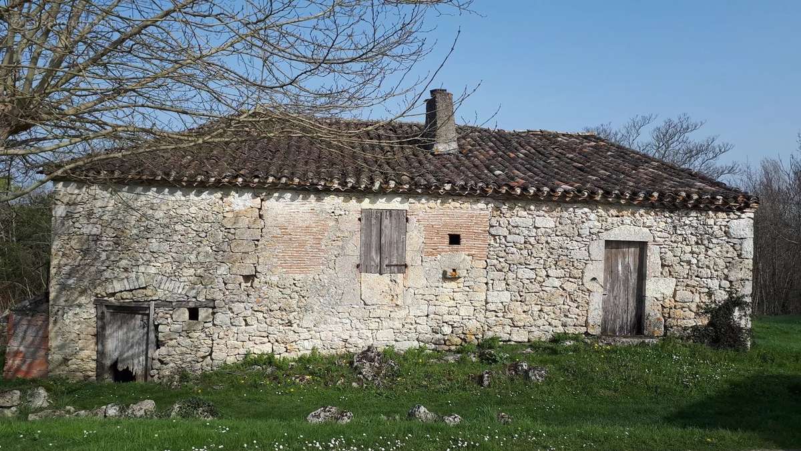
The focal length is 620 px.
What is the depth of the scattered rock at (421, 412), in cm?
669.1
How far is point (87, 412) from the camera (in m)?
7.031
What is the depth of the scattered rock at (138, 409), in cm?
709.8
